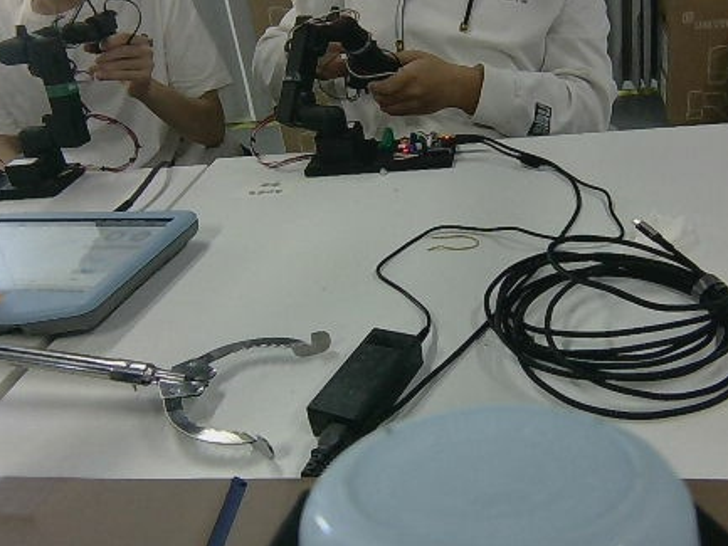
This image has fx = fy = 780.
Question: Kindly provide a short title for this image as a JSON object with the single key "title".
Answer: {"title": "Small Robotic Arms and Cables on a White Worktable"}

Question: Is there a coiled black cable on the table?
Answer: Yes, a coiled black cable lies on the right side of the table.

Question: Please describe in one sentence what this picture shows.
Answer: Two people handle small black robotic arms at a white table, on which lie a light blue-framed tablet-like device, a metal tool with two curved jaws, a black power adapter and a coil of black cable, with a rounded pale blue object in the foreground.

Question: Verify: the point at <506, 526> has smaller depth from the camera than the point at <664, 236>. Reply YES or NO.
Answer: YES.

